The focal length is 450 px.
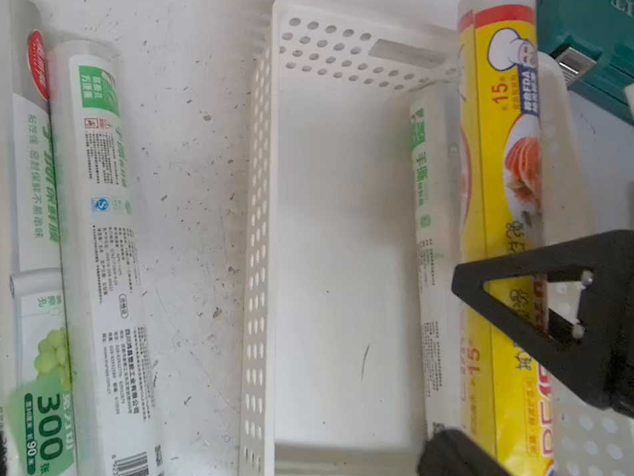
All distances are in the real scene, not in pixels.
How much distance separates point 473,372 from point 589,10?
407 mm

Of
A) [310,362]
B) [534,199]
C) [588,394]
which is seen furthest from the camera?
[310,362]

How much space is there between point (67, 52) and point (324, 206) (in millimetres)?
229

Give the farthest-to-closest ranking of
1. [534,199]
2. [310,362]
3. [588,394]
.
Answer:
[310,362]
[534,199]
[588,394]

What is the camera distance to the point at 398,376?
1.247ft

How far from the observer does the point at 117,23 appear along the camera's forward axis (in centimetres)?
34.3

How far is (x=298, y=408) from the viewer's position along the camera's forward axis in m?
0.339

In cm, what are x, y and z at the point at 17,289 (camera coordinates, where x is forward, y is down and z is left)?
(22.9, 2.9, 17.1)

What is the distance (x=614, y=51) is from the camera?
502 millimetres

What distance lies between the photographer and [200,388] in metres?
0.311

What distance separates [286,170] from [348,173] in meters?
0.057

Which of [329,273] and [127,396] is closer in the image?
[127,396]

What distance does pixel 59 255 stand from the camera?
256 millimetres

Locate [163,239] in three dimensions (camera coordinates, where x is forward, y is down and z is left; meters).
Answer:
(0.321, 0.001, 0.115)

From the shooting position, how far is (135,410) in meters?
0.249

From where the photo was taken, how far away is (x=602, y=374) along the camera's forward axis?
21.0 centimetres

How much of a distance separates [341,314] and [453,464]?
27.4cm

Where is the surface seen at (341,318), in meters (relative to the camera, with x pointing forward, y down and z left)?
(0.370, 0.058, -0.015)

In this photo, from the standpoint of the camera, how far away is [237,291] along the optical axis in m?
0.338

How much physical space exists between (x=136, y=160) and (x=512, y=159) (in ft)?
0.811

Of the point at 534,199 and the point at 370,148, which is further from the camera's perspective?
the point at 370,148

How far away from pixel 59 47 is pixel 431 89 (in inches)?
12.07

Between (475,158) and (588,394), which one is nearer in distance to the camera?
(588,394)
